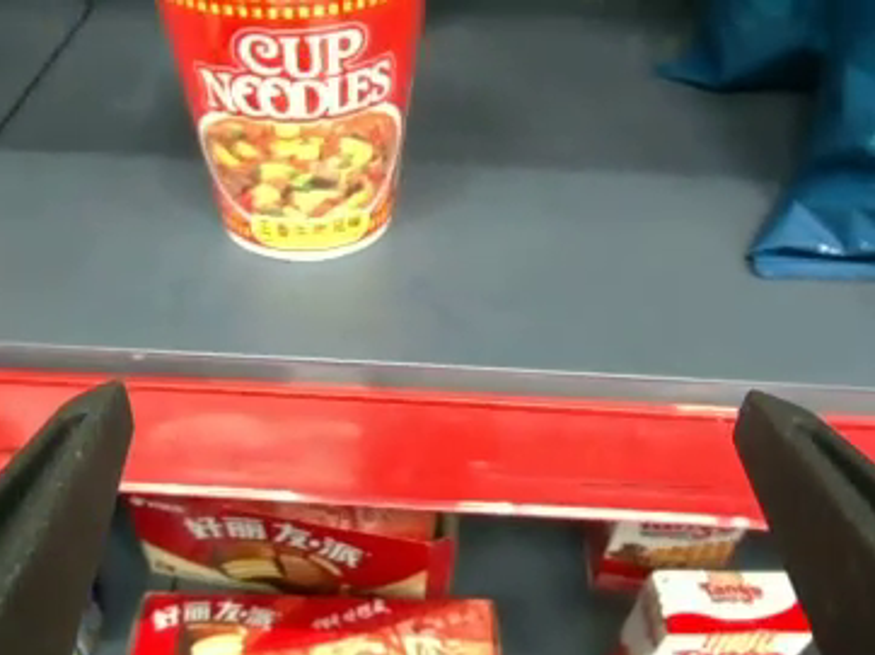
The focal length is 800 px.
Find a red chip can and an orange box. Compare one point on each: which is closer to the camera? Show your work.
Red chip can: at (293, 64), depth ≈ 24.2 cm
Orange box: at (267, 547), depth ≈ 61.8 cm
Depths: 24.2 < 61.8
Closer to the camera: red chip can
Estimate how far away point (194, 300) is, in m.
0.285
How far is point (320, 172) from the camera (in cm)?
27.5
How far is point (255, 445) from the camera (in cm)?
27.1
